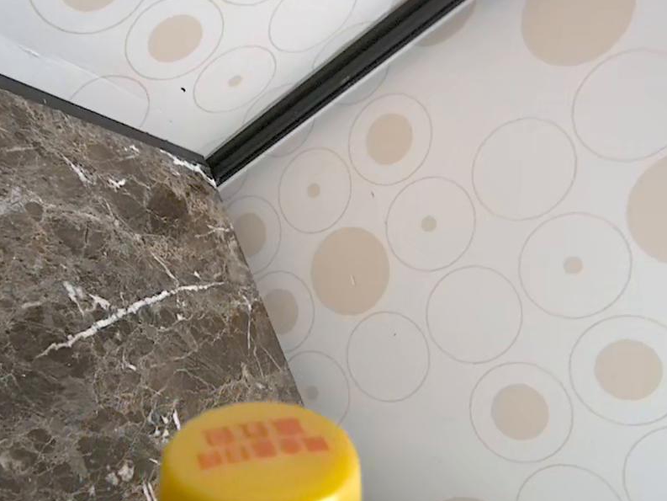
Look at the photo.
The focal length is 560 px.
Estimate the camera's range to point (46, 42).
About 50.1cm from the camera.
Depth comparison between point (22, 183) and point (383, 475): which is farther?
Point (383, 475) is deeper.
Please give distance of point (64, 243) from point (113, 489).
I'd say 18.6cm.
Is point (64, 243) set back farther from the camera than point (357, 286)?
No
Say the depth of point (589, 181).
It's about 64.4cm away.
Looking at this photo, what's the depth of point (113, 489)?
Point (113, 489) sits about 35.7cm away.
